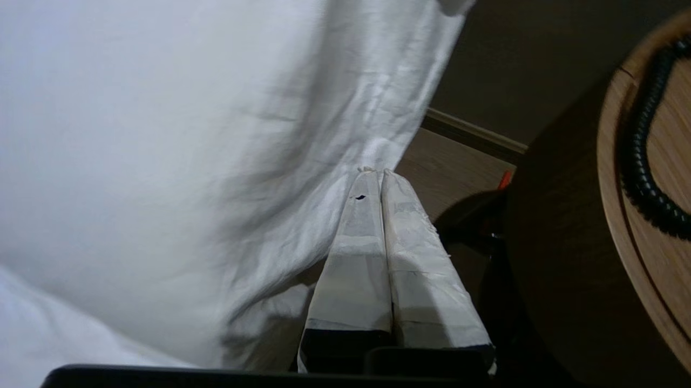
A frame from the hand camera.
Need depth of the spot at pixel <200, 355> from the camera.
0.20 m

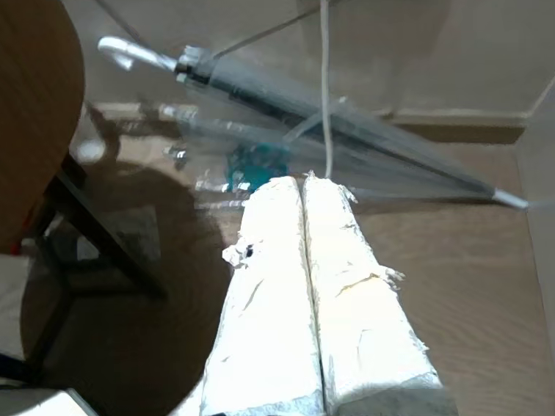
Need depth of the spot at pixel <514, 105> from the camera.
0.78 m

